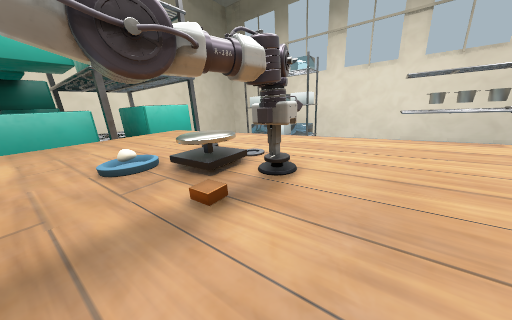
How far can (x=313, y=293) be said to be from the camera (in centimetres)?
16.7

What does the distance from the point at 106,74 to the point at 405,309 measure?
1.286ft

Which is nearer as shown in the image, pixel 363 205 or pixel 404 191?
pixel 363 205

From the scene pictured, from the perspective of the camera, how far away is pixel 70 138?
127.1 centimetres

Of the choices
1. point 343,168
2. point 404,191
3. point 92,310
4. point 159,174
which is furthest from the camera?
point 159,174

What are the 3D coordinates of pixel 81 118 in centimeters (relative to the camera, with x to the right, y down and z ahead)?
(-123.5, -29.4, 130.4)

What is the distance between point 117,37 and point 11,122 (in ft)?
5.075

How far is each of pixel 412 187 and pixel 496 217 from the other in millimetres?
107

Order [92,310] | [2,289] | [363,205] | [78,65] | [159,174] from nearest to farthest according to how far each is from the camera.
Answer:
1. [92,310]
2. [2,289]
3. [363,205]
4. [159,174]
5. [78,65]

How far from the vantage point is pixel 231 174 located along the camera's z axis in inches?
18.80

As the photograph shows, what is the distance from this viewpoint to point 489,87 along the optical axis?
348.6 centimetres

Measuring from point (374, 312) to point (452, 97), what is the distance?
18.212 ft

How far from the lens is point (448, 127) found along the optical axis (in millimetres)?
3937

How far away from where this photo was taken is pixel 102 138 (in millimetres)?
2080

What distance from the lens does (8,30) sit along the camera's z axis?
0.162 meters

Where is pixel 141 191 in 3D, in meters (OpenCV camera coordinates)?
(-0.252, 0.069, 0.406)

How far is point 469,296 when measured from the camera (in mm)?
157

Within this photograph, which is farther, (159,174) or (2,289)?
(159,174)

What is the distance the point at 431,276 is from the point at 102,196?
541 millimetres

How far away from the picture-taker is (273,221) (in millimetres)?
274

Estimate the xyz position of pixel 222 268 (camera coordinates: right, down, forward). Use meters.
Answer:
(-0.036, 0.117, 0.199)

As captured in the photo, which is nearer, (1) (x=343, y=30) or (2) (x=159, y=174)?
(2) (x=159, y=174)

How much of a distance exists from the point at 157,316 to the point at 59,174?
0.663 metres
